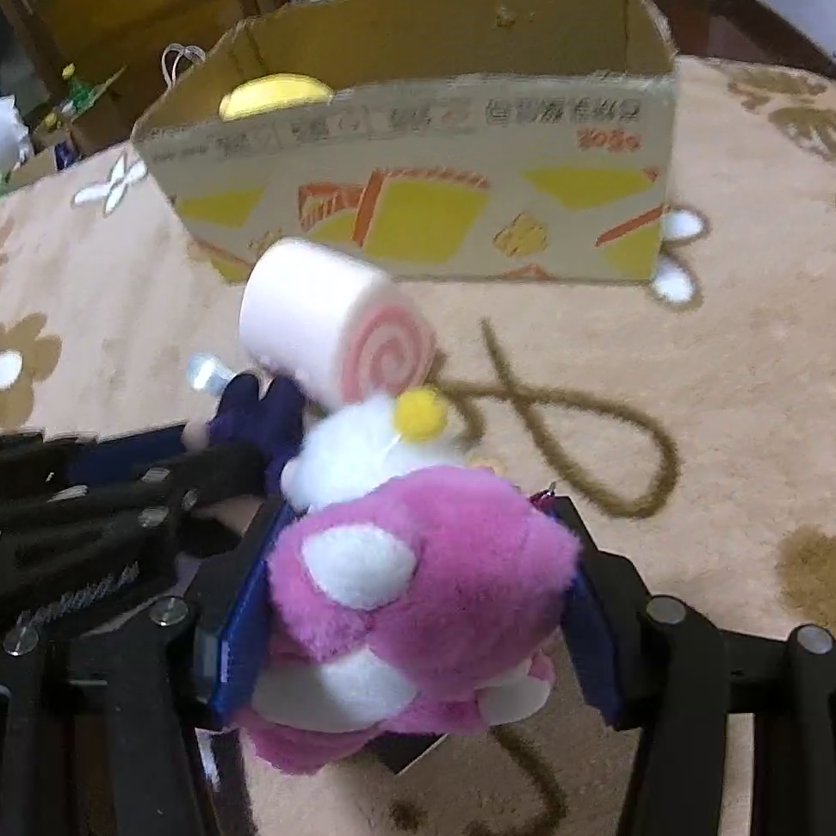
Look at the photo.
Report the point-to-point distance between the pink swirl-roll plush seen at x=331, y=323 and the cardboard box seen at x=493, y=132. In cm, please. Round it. 9 cm
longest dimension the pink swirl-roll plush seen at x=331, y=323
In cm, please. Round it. 8 cm
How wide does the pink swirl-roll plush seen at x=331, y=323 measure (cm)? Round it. 5 cm
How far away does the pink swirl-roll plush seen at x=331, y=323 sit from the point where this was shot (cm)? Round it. 17 cm
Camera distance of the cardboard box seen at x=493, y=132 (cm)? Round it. 18 cm
